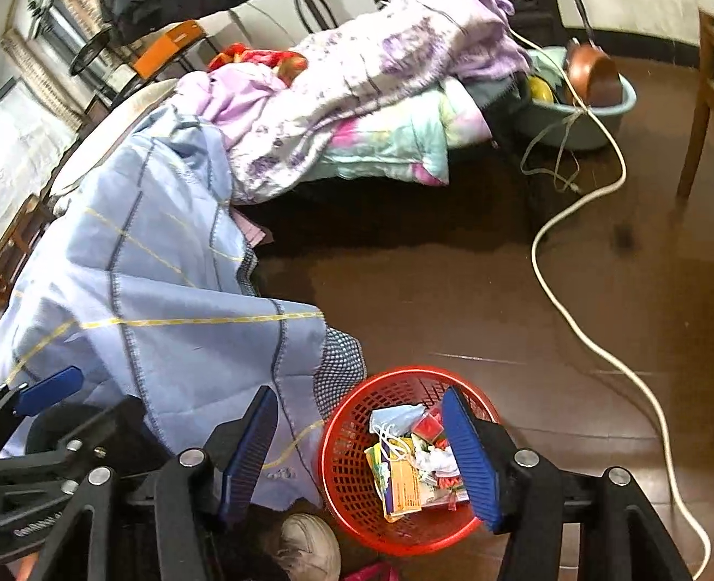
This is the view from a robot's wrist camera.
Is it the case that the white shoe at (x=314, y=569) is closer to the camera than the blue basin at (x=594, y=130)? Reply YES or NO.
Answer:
YES.
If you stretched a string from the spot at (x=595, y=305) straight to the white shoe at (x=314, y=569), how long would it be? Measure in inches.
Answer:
It's about 24.1 inches.
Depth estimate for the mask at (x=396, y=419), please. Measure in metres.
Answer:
The mask at (x=396, y=419) sits about 0.401 metres away.
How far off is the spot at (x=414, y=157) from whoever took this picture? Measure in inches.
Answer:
Its depth is about 18.1 inches.
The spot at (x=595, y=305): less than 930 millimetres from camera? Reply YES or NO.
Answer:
YES.
